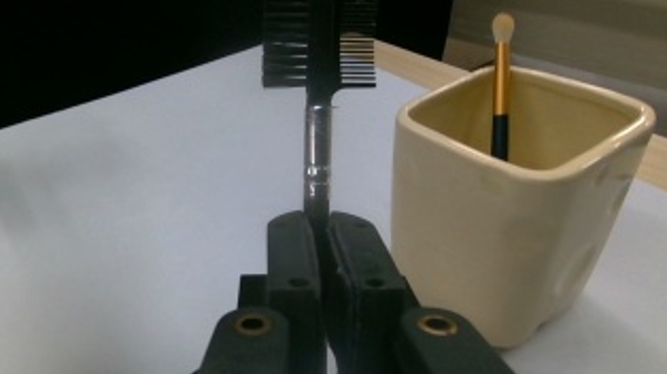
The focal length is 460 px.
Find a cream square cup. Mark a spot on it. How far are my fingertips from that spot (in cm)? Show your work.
Where the fingertips would meet: at (311, 248), depth ≈ 11.2 cm
Cream square cup: at (502, 224), depth ≈ 17.8 cm
Ahead = object depth − fingertip depth = 17.8 − 11.2 = 6.6 cm
Right of the fingertips ≈ 7.9 cm
Down from the fingertips ≈ -0.5 cm
Total distance = √(ahead² + right² + down²) = √(6.6² + 7.9² + (-0.5)²) = 10.3 cm
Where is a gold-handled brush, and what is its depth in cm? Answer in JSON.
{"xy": [502, 24], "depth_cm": 22.1}
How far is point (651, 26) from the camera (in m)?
1.137
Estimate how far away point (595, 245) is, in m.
0.210
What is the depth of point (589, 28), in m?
1.254
